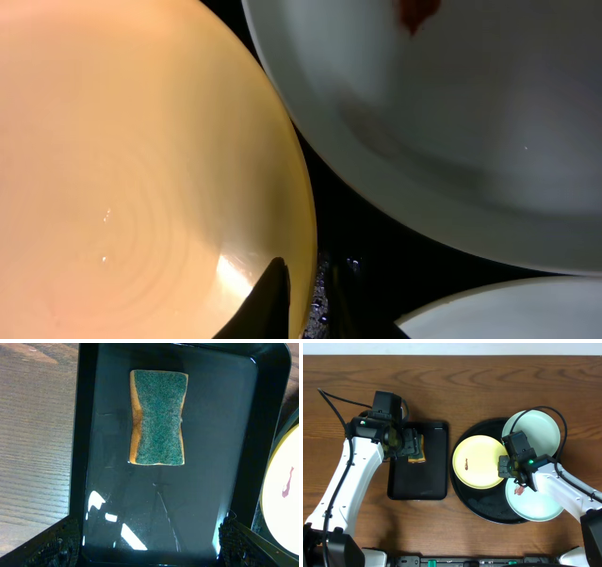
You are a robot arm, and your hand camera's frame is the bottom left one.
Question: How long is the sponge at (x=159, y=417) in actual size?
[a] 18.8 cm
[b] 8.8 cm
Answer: [b] 8.8 cm

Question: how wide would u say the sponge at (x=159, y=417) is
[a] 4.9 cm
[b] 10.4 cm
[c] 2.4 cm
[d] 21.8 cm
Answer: [a] 4.9 cm

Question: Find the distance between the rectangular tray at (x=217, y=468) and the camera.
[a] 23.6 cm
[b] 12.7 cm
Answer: [a] 23.6 cm

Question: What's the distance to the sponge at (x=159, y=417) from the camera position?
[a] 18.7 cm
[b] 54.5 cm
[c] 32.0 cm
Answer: [a] 18.7 cm

